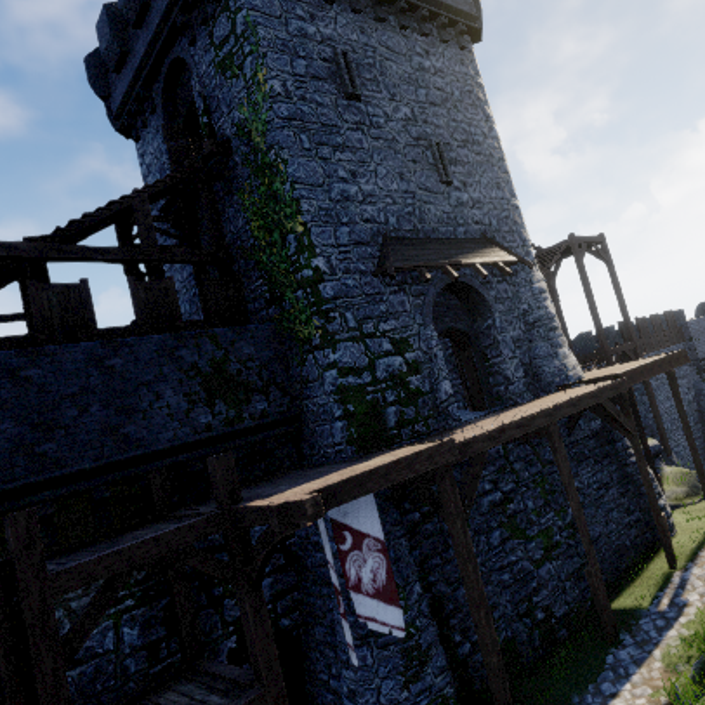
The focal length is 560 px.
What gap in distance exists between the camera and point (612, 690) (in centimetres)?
1141

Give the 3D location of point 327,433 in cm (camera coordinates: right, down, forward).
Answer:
(-55, 203, 1453)

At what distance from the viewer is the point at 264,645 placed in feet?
33.7

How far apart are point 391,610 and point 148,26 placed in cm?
1896

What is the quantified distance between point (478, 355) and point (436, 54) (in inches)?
426

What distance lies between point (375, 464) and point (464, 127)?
1351 centimetres

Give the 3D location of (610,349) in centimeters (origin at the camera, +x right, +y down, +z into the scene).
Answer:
(1261, -12, 2561)

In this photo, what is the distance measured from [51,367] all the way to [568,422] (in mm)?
14211

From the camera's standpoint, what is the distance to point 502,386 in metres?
17.7

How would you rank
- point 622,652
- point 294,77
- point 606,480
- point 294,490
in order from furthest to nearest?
point 606,480 → point 294,77 → point 622,652 → point 294,490

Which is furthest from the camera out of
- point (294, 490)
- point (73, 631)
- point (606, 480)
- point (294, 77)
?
point (606, 480)

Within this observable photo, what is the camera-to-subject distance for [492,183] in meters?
19.2

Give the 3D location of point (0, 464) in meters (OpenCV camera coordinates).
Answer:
(-6.31, 2.01, 11.33)

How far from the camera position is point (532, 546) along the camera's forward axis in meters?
14.9

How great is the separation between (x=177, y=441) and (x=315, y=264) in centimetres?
524

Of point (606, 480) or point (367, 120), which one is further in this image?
point (606, 480)

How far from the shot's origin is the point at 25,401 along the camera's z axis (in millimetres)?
11772

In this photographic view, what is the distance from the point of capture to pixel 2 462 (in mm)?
11347

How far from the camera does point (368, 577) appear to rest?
1012 cm

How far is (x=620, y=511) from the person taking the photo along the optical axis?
57.1 feet

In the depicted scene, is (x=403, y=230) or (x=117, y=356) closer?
(x=117, y=356)

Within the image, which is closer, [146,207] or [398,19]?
[146,207]

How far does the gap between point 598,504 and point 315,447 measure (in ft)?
30.3
